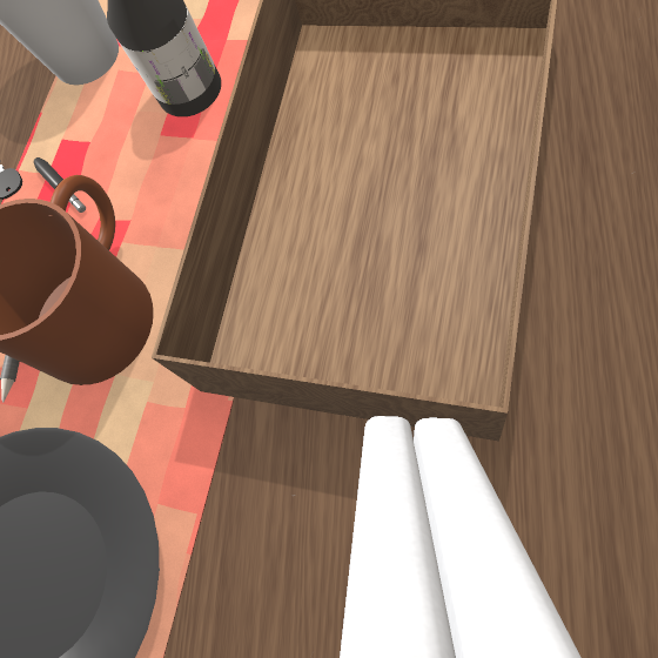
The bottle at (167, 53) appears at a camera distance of 17.3 inches.
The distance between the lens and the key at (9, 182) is 19.9 inches.
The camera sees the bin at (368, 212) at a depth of 17.1 inches.
